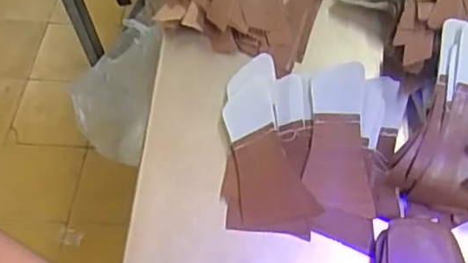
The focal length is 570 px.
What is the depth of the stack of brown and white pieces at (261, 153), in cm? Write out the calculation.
Edges: (248, 62), (307, 240)
Actual size ≈ 16.7 cm
Size in pixels = √((307 − 248)² + (240 − 62)²) = 188 px
Distance = focal length × actual size ÷ size in pixels = 570 × 16.7 ÷ 188 = 50.6 cm
